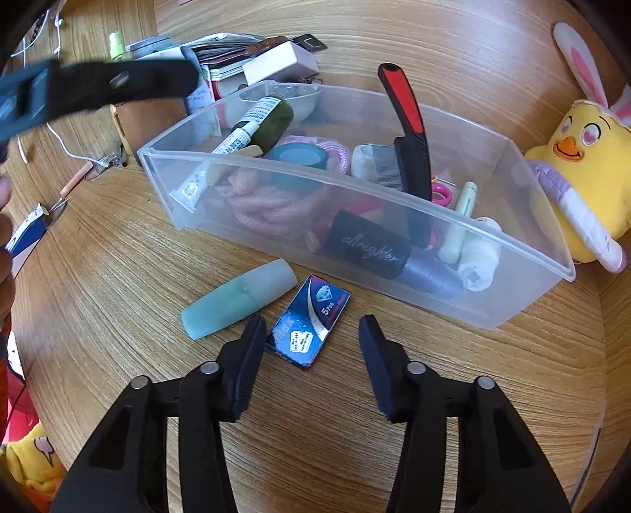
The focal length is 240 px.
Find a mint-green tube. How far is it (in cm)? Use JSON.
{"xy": [241, 297], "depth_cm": 13.3}
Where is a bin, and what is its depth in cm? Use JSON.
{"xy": [354, 190], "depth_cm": 8.9}
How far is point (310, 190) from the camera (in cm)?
9.9
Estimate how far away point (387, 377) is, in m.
0.073
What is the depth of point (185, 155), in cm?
10.9
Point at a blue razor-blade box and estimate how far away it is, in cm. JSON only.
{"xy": [309, 321], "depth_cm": 13.0}
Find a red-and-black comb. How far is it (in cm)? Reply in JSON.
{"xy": [406, 118], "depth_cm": 15.2}
